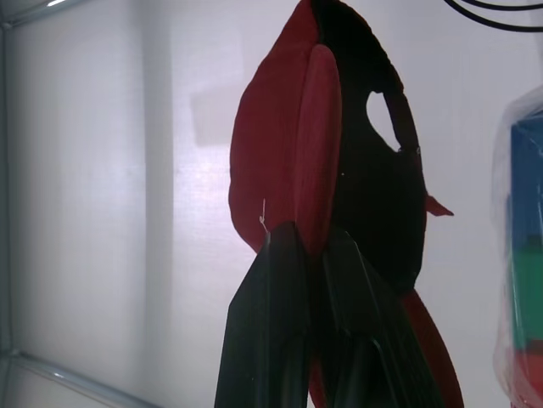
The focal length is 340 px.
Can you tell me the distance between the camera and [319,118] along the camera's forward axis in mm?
88

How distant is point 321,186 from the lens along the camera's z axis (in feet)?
0.270

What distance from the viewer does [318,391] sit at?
0.068 metres

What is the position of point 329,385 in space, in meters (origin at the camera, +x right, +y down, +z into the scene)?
(0.012, 0.036, 0.066)

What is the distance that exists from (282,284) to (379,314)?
0.020 metres

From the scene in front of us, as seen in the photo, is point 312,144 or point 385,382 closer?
point 385,382

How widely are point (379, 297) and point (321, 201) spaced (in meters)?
0.026

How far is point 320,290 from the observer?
0.072 m

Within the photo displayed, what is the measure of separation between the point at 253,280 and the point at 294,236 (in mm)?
14

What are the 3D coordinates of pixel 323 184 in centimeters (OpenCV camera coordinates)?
(1.3, -0.5, 8.2)

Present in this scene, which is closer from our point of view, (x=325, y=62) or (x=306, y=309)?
(x=306, y=309)

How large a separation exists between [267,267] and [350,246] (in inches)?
0.78

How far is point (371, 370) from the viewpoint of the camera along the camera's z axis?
0.062m

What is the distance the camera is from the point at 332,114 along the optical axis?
8.8 centimetres

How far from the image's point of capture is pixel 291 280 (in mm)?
69

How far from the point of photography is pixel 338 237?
0.079 metres
